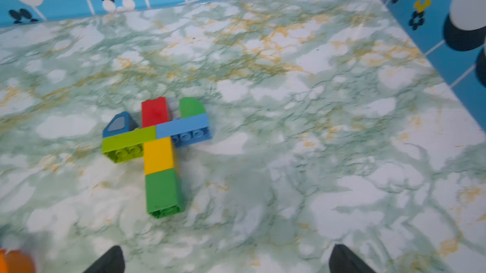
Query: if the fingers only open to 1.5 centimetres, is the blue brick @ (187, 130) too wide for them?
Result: yep
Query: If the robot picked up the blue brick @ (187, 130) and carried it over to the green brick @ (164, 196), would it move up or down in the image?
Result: down
